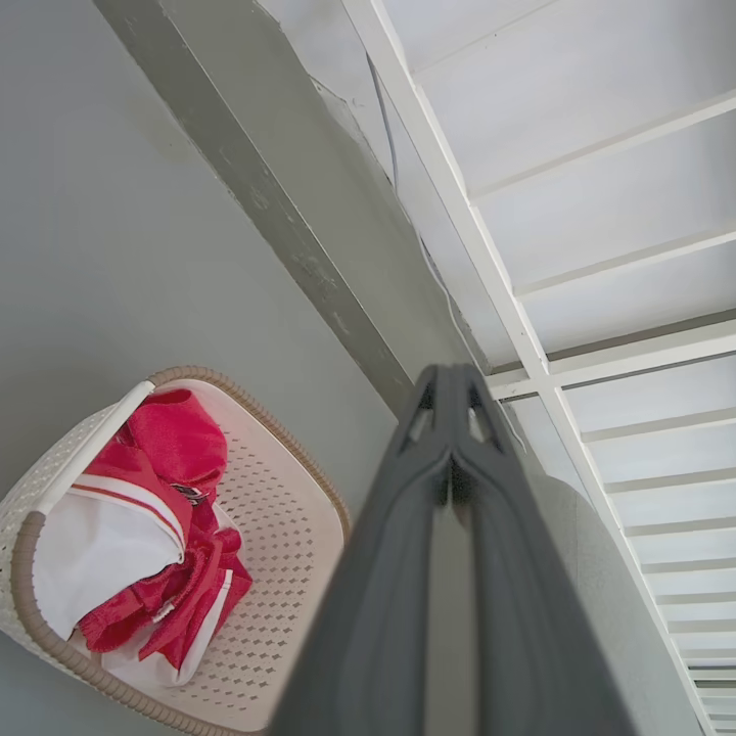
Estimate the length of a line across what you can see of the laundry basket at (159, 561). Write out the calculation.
True size ≈ 22.8 cm
Endpoints: (91, 685), (251, 398)
Size in the image = √((251 - 91)² + (685 - 398)²) = 329 px
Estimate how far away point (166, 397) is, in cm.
41.6
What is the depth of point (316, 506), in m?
0.522
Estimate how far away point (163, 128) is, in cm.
60.5
